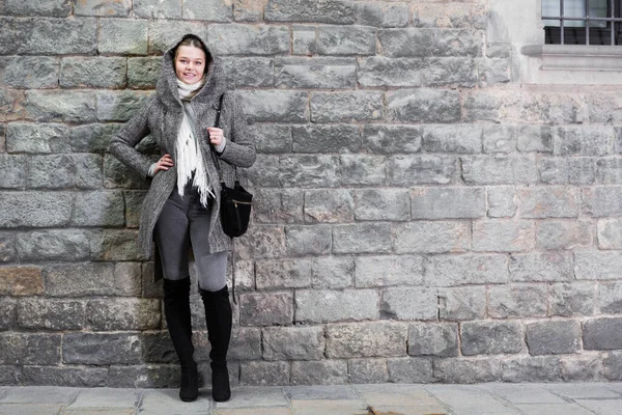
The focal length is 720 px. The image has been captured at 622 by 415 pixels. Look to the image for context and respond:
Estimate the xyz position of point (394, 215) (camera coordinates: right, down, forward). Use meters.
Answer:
(0.59, 0.05, 5.07)

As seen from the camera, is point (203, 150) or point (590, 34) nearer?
point (203, 150)

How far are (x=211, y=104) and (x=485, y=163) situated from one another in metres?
2.01

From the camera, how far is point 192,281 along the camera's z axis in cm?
494

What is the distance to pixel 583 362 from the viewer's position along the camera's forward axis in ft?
16.9

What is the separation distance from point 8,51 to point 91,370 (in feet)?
7.30

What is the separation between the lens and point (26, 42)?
4.85 metres

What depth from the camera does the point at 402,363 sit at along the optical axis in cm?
504

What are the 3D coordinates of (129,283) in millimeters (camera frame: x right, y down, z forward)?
(-1241, 520, 4902)

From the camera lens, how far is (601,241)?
205 inches

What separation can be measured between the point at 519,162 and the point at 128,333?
3.00m

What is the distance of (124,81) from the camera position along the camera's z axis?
4.92 m

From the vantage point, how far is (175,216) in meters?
4.39

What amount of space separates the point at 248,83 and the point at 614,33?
9.57ft

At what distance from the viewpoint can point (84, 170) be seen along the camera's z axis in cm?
489

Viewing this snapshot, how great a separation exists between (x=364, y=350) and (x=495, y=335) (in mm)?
945

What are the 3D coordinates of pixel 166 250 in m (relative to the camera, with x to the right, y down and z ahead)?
(-0.89, 0.26, 4.42)

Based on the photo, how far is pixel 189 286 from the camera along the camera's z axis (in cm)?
459

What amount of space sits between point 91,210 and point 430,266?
2.38 m

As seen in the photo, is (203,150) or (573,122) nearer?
(203,150)
